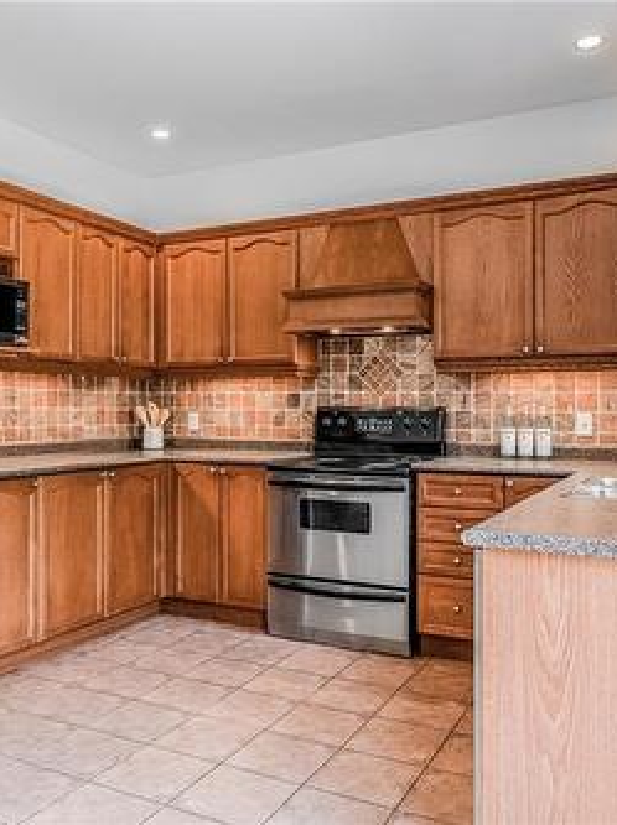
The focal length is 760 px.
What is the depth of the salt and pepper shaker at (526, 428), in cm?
395.1
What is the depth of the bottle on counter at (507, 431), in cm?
399.6
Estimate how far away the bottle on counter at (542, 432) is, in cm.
392.2
